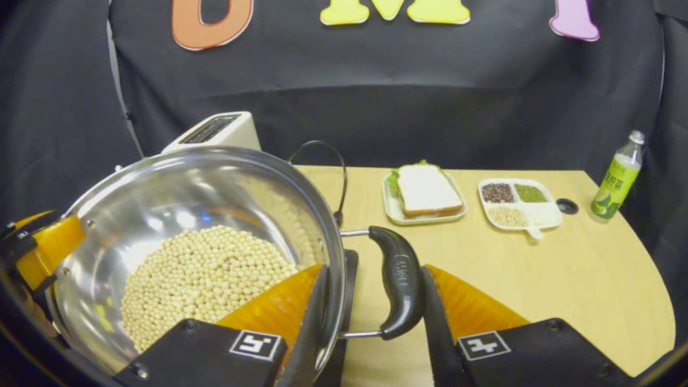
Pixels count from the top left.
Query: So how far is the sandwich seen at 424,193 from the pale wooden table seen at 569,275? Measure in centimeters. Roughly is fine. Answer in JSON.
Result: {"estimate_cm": 32}
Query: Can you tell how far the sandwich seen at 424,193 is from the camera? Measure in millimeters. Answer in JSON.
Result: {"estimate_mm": 481}
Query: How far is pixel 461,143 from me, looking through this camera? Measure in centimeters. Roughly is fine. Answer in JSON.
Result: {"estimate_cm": 67}
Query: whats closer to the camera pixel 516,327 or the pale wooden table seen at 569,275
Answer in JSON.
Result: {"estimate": "pixel 516,327"}
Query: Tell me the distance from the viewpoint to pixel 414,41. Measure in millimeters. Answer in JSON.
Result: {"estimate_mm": 537}
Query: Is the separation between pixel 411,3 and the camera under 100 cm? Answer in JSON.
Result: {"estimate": true}
